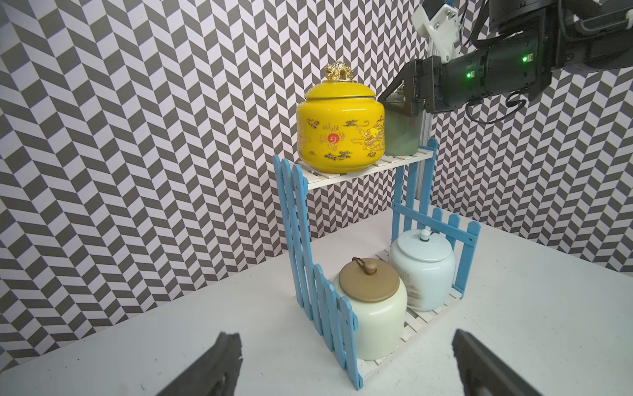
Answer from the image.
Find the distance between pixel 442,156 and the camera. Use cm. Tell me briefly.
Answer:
It's about 86.5 cm away.
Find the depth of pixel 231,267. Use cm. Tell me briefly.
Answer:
It's about 58.0 cm away.
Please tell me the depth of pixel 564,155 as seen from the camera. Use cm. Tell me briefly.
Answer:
I'd estimate 58.7 cm.
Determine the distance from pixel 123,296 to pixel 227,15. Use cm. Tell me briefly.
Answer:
About 57.1 cm.
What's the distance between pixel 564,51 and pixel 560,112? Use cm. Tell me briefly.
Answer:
Around 49.6 cm, point to point.
